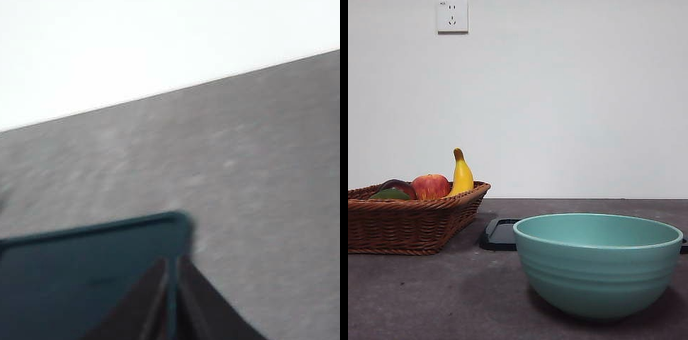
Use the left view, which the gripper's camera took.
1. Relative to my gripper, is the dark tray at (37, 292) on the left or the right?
left
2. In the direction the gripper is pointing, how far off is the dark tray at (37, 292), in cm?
23.3
